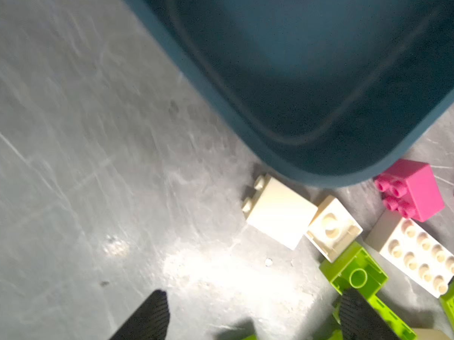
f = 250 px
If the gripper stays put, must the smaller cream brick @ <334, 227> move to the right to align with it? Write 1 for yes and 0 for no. 0
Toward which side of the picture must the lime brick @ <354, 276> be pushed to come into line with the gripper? Left.
